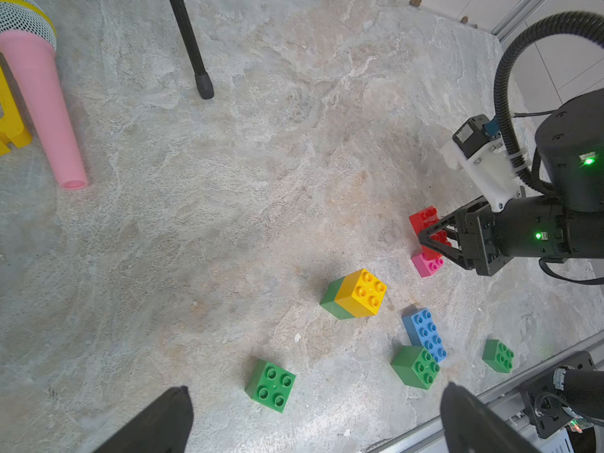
**Suppose the pink brick near (426,264) is slid to the right in the camera's view while the gripper stays still. Relative to the gripper, is the pink brick near (426,264) moving toward it or away from it?**
away from it

**Suppose the blue brick near (425,332) gets towed away from the loose green brick near (270,384). Which side of the blue brick near (425,332) is at the back, right or left?**
left

**For an observer way out past the pink brick near (426,264) and the loose green brick near (270,384), facing the camera, which would be the background object, the pink brick near (426,264) or the loose green brick near (270,384)?**
the loose green brick

**Suppose the blue brick near (425,332) and the loose green brick near (270,384) swapped spots. In the image, which side of the blue brick near (425,332) would the loose green brick near (270,384) then be on: left or right?**
right

**Which side of the image centre is crowded by the pink brick near (426,264), left or right?**
right

